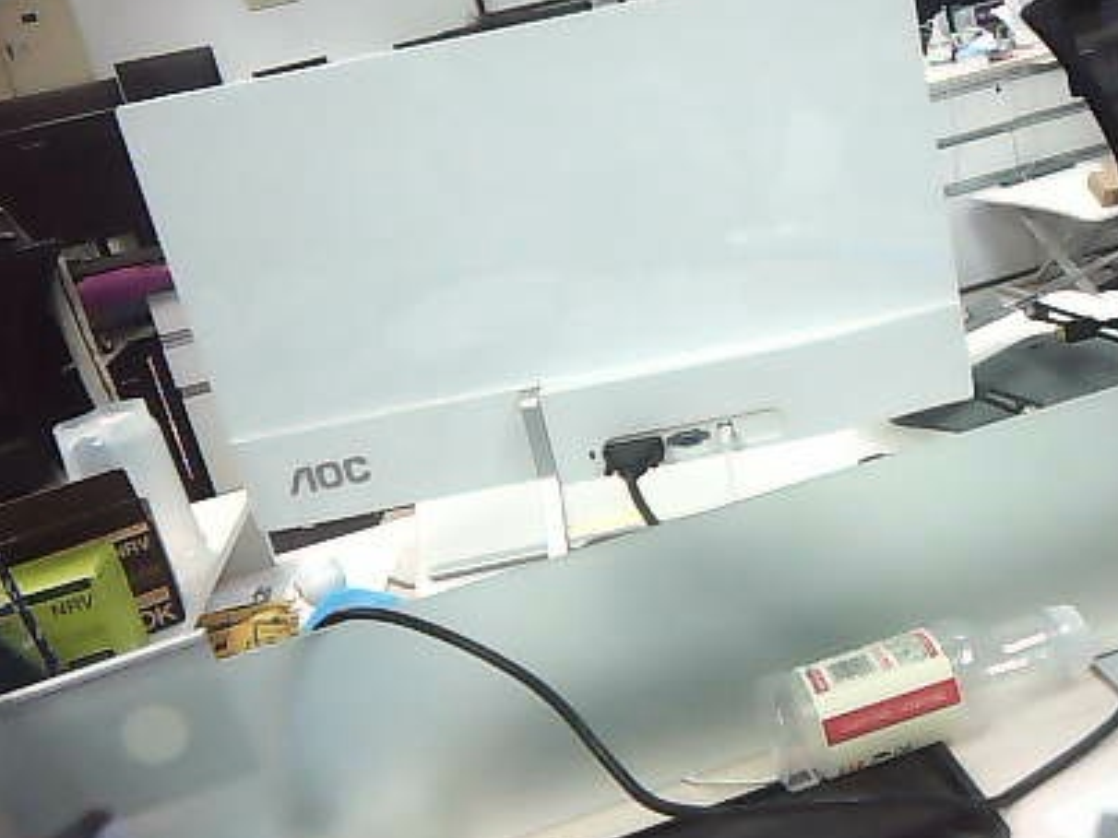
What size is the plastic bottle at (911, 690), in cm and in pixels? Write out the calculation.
Physical span ≈ 20.2 cm
Edges: (773, 735), (1089, 634)
Span in the image = √((1089 − 773)² + (735 − 634)²) = 332 px
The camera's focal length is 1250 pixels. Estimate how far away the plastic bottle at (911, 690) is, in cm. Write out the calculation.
Distance from the camera = focal length × physical span / span in the image = 1250 × 20.2 / 332 = 76.1 cm
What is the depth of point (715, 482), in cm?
91.5
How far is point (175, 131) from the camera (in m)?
0.847
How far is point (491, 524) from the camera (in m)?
1.126
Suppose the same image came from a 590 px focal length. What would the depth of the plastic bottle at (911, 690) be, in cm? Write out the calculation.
Distance from the camera = focal length × physical span / span in the image = 590 × 20.2 / 332 = 35.9 cm
